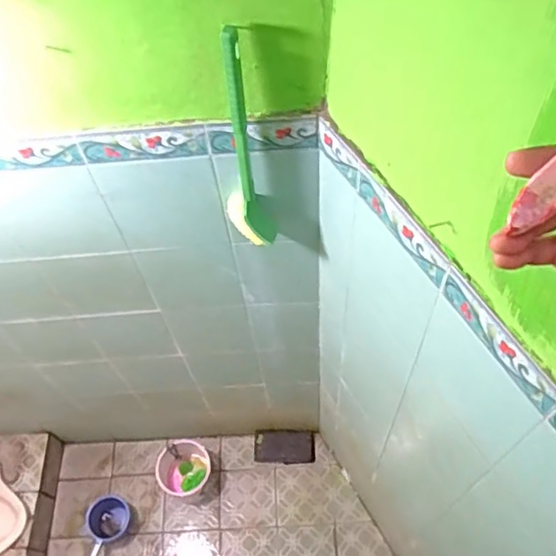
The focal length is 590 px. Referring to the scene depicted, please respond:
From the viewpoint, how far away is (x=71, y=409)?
2.195m

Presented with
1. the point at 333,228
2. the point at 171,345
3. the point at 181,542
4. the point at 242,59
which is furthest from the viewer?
the point at 181,542

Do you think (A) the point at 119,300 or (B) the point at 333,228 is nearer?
(B) the point at 333,228

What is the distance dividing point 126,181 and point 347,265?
433 millimetres

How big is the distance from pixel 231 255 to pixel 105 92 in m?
0.454

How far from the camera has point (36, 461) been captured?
217.0 centimetres

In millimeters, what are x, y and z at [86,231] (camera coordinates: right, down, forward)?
(-374, -90, 1152)

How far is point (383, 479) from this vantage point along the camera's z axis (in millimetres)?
1743

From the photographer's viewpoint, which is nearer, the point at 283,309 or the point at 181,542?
the point at 283,309

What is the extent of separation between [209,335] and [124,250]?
466 mm

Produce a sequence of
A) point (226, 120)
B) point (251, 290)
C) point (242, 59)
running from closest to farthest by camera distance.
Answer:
point (242, 59)
point (226, 120)
point (251, 290)

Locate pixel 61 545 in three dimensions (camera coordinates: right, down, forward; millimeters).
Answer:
(-792, 979, 2160)

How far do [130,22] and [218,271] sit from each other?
617mm

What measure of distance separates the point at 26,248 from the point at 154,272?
0.265m

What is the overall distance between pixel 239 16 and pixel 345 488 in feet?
6.142

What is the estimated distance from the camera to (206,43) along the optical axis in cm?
80.0

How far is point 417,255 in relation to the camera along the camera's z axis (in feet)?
2.666

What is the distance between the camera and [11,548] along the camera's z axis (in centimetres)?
205.4

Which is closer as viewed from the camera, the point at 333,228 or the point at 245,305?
the point at 333,228

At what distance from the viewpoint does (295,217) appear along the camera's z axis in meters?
1.143

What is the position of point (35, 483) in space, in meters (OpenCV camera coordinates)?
(-0.877, 0.742, 2.133)

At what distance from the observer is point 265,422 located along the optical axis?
2241 mm

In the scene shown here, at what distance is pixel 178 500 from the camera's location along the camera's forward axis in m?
2.228
